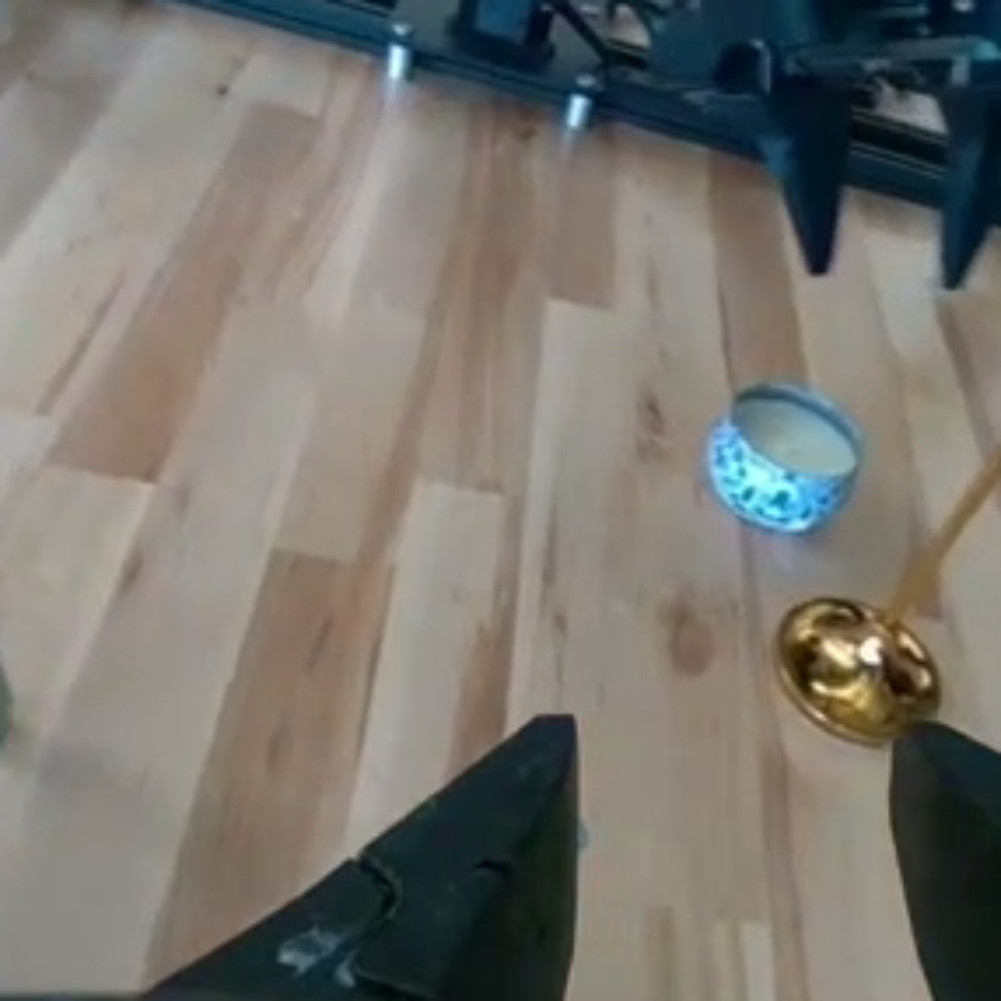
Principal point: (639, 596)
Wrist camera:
- Give the 3D coordinates of the shiny gold-brass candlestick relative to the camera origin, in m, with the axis convention x right, y down, z forward.
= [0.083, 0.029, 0.422]
- What is the position of the blue-patterned cup in m, measured from the camera along the axes x right, y down, z forward?
= [0.061, -0.064, 0.476]
